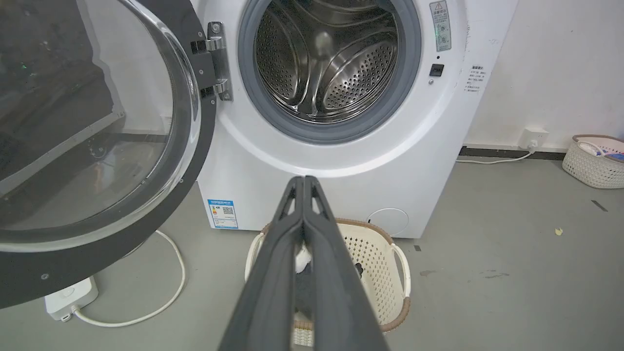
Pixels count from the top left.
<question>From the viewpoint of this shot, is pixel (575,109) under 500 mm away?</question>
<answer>no</answer>
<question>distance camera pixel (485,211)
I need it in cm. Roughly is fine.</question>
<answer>Approximately 83 cm.</answer>
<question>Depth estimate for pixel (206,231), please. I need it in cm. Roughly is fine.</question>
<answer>Its depth is about 73 cm.</answer>
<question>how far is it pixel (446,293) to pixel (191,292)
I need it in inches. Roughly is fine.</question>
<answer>Around 25 in.</answer>
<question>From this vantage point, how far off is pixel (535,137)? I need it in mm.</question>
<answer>Approximately 1040 mm.</answer>
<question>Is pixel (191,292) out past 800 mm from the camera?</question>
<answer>no</answer>
